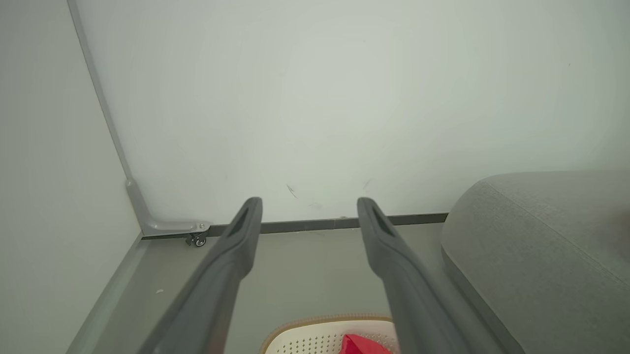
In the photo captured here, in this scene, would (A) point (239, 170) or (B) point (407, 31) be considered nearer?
(B) point (407, 31)

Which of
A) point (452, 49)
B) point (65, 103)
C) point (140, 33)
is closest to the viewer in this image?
point (65, 103)

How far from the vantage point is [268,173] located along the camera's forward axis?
805 mm

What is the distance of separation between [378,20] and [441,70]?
0.241 meters

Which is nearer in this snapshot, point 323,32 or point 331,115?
point 323,32

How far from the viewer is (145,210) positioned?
0.771m

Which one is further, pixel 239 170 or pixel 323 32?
pixel 239 170

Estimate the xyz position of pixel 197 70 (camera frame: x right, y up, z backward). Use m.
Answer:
(-0.321, 0.320, -0.639)

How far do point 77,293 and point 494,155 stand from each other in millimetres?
1299

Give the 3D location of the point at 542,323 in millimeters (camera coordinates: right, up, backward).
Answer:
(421, -254, -418)

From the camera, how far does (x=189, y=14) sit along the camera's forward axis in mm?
579

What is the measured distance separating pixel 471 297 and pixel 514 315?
14.9 cm

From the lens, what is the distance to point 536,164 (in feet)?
2.979

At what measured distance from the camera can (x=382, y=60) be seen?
674mm

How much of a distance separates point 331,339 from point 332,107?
1.990ft

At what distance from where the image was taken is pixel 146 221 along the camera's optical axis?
0.768 m

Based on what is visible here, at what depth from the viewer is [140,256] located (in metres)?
0.765

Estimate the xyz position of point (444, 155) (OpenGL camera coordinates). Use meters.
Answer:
(0.461, 0.116, -0.847)

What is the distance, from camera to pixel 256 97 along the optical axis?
68.7 cm

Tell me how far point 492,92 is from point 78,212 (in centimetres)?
119.3

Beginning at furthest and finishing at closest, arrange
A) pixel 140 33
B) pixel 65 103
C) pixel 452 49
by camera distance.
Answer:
pixel 452 49
pixel 140 33
pixel 65 103

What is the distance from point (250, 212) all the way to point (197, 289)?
0.037 meters

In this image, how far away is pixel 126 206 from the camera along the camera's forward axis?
707mm
